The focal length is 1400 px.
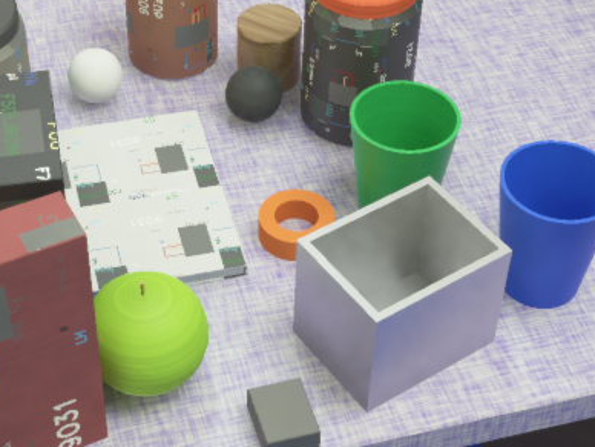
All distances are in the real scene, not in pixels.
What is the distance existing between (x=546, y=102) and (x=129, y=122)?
336 mm

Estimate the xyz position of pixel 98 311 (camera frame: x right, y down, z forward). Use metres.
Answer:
(-0.124, 0.055, 0.871)

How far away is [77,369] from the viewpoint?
2.702 ft

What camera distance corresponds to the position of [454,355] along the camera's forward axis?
3.043 ft

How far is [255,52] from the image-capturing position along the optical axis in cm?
109.8

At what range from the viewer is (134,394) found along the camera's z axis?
2.893ft

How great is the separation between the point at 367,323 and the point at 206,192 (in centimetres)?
22.4

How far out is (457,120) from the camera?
97.2cm

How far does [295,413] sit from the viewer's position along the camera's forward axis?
2.874 feet

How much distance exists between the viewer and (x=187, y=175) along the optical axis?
1.040m

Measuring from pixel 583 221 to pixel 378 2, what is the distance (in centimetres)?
22.0

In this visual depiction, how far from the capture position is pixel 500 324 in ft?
3.151

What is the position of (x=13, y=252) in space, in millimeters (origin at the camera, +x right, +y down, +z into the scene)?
(-151, 16, 742)
